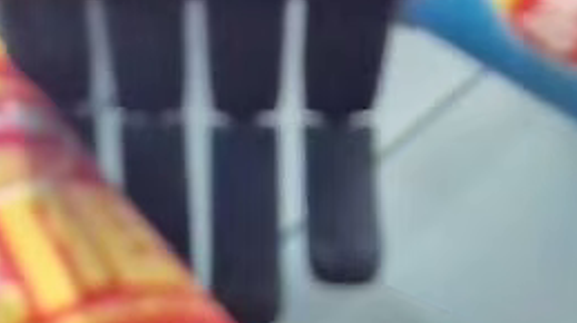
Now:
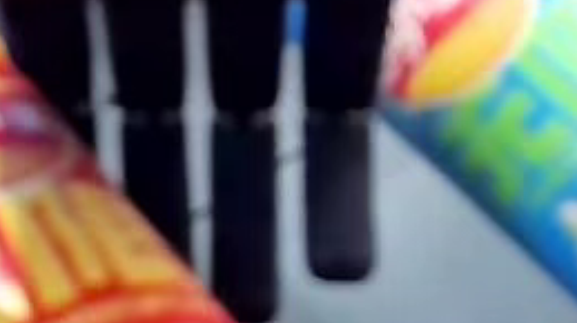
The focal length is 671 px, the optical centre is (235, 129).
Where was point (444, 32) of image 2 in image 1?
out of view
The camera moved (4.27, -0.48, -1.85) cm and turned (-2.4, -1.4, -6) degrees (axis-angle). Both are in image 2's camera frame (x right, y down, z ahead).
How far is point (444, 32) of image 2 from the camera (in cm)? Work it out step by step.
Match in image 1: out of view, so can't triangulate
Depth by eye ~ 15.4 cm
